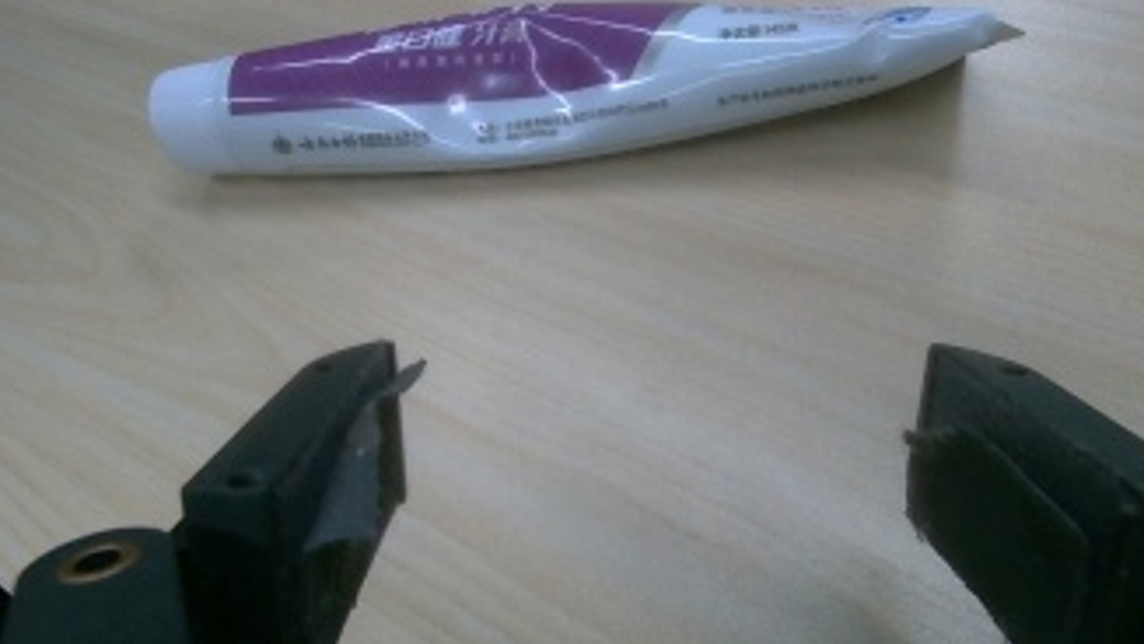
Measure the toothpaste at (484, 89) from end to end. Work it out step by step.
Physical span ≈ 19.7 cm
Opposite edges: (157, 131), (1011, 24)
Span in pixels = √((1011 − 157)² + (131 − 24)²) = 861 px
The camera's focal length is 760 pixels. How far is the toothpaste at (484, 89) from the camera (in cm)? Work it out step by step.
Depth = focal length × physical span / span in pixels = 760 × 19.7 / 861 = 17.4 cm
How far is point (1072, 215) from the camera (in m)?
0.160
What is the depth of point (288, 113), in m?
0.183
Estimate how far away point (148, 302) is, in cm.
19.0
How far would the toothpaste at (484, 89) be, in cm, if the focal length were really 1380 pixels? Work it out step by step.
Depth = focal length × physical span / span in pixels = 1380 × 19.7 / 861 = 31.6 cm
